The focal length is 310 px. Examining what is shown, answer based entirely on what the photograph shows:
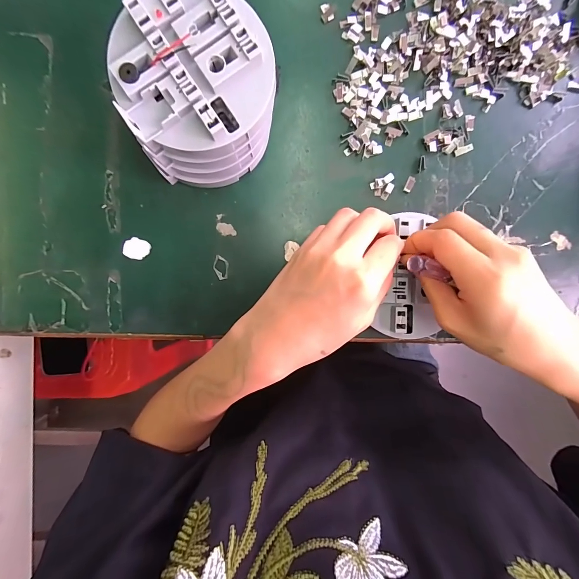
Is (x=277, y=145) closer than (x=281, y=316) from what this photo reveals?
No

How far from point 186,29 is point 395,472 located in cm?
32.8

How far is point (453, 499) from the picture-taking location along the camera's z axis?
21.0cm

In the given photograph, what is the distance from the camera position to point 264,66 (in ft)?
0.630

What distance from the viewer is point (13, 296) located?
0.246 meters

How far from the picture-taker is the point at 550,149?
27.1cm

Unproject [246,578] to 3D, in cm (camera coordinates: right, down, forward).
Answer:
(-2.3, 15.1, 16.7)

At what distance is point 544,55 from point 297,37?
0.216 m

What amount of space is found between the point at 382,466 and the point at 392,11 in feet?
1.222

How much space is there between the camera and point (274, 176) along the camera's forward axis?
0.855ft

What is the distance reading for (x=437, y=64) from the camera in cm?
25.7

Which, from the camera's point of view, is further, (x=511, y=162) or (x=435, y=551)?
(x=511, y=162)

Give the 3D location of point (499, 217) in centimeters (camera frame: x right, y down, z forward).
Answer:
(18.6, -6.5, 27.3)

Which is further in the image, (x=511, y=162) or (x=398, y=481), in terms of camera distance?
(x=511, y=162)

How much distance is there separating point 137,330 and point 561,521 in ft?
1.064

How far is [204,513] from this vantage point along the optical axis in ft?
0.616

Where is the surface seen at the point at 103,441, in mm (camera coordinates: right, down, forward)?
(-161, 130, 269)

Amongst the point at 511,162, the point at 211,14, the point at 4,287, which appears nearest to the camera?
the point at 211,14

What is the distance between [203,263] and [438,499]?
0.240m

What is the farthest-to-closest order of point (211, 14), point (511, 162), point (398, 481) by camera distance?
point (511, 162), point (398, 481), point (211, 14)

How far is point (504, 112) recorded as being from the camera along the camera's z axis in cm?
26.9

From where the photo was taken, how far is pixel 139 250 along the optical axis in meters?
0.255

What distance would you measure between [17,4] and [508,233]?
1.483 feet
